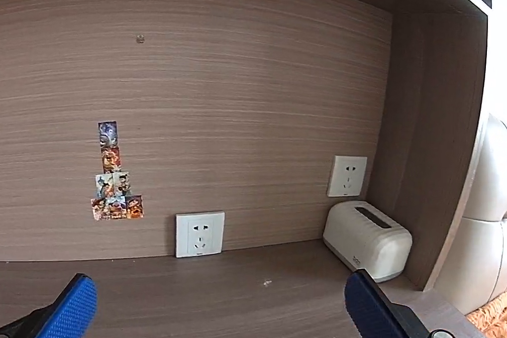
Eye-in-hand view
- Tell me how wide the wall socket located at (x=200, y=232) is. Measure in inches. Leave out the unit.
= 3.2
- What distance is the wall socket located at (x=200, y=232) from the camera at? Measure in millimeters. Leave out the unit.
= 531
